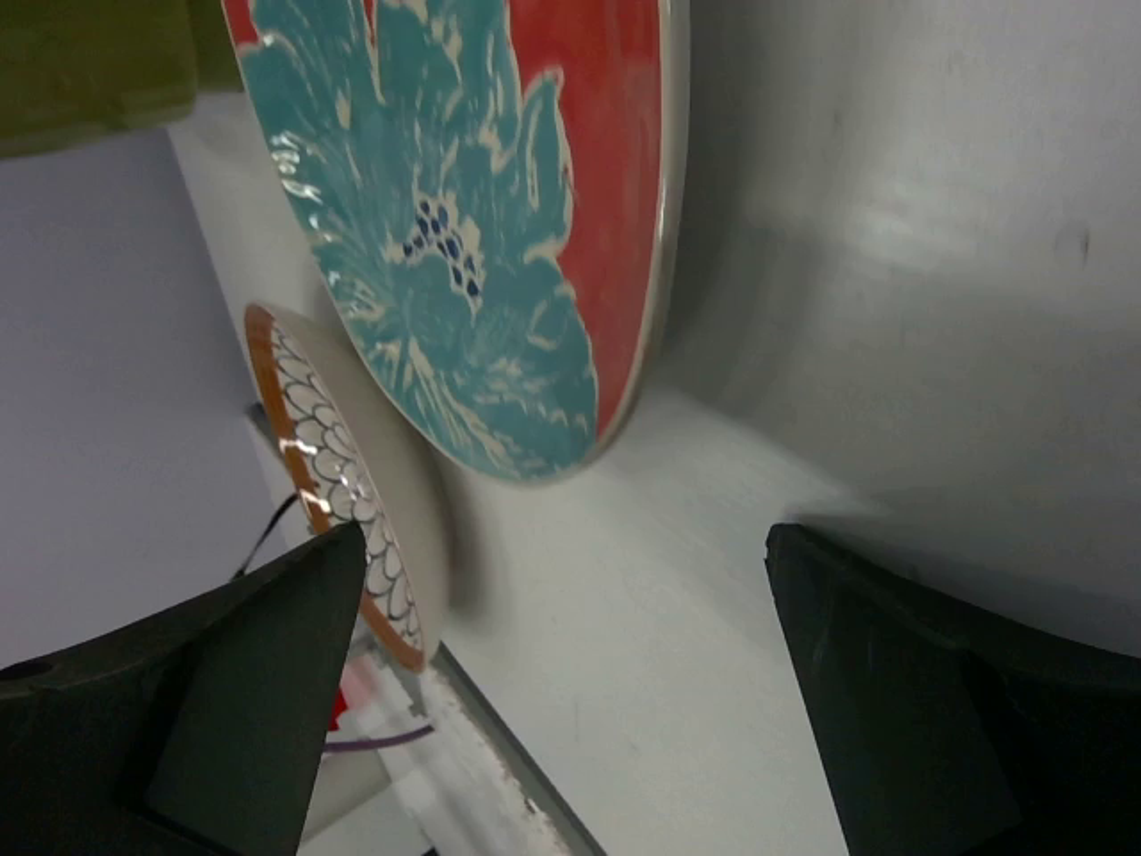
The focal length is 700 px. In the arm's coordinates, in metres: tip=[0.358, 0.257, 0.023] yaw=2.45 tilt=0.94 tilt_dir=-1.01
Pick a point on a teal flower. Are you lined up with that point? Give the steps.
Teal flower: pixel (467, 214)
Going straight down, the gripper lands at: (692, 477)
Gap right in the image ≈ -0.078 m
Gap up in the image ≈ 0.047 m
Image right, in the arm's axes = (cos(yaw), sin(yaw)) = (cos(2.45), sin(2.45)) = (-0.770, 0.638)
Image up, in the arm's axes = (-sin(yaw), cos(yaw)) = (-0.638, -0.770)
Move = gap right × image right + gap up × image up = -0.078 × (-0.770, 0.638) + 0.047 × (-0.638, -0.770) = (0.030, -0.086) m
Target = tip + move = (0.358, 0.257) + (0.030, -0.086) = (0.388, 0.171) m
Length of the move = √(0.030² + (-0.086)²) = 0.091 m
Lined up (within 0.02 m)? 0.091 ≥ 0.02, so no
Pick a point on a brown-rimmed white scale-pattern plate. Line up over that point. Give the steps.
Brown-rimmed white scale-pattern plate: pixel (339, 482)
Going straight down, the gripper lands at: (692, 477)
Gap right in the image ≈ -0.267 m
Gap up in the image ≈ -0.157 m
Image right, in the arm's axes = (cos(yaw), sin(yaw)) = (cos(2.45), sin(2.45)) = (-0.770, 0.638)
Image up, in the arm's axes = (-sin(yaw), cos(yaw)) = (-0.638, -0.770)
Move = gap right × image right + gap up × image up = -0.267 × (-0.770, 0.638) + (-0.157) × (-0.638, -0.770) = (0.306, -0.049) m
Target = tip + move = (0.358, 0.257) + (0.306, -0.049) = (0.664, 0.208) m
Length of the move = √(0.306² + (-0.049)²) = 0.310 m
Lined up to begin with (within 0.02 m)? 0.310 ≥ 0.02, so no
